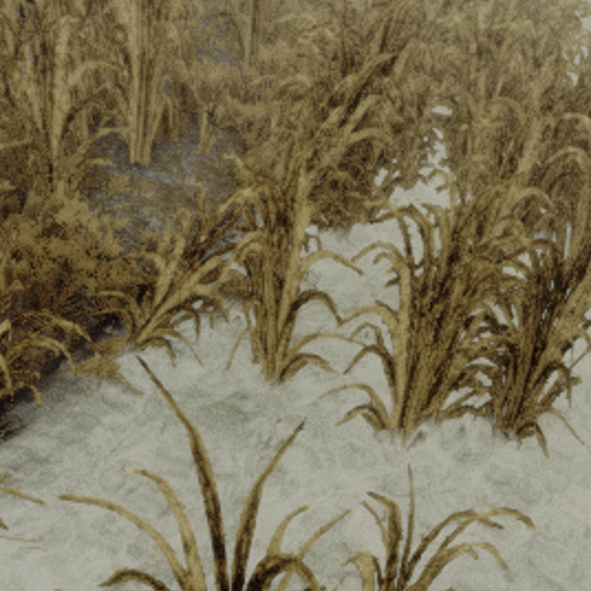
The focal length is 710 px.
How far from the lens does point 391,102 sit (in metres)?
4.89

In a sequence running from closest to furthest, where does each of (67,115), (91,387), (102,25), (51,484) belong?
(51,484) < (91,387) < (67,115) < (102,25)

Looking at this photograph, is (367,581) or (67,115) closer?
(367,581)

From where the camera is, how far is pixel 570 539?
147 inches

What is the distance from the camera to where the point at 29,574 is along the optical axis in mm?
3542

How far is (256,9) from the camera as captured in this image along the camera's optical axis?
23.5 feet

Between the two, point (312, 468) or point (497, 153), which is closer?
point (312, 468)

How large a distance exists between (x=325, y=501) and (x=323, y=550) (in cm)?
32

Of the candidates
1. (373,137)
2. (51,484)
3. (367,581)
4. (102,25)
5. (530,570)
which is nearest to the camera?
(367,581)

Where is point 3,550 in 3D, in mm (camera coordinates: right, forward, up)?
(-1324, 3604, -1220)

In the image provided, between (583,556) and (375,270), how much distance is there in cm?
289

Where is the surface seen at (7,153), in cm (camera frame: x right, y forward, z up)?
(-183, 535, 91)

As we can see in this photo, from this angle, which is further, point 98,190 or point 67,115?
point 98,190

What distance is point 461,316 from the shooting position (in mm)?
3507

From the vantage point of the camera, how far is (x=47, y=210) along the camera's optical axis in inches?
191

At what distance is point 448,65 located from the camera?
235 inches

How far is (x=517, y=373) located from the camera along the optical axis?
3755mm

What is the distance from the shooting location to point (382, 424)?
3.96m

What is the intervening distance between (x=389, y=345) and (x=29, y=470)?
2.37 meters

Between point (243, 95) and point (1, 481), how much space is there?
4.30m

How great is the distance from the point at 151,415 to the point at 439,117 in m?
3.77

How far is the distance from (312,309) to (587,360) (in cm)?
213

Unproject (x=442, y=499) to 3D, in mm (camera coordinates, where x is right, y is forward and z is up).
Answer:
(867, 3959, -1199)
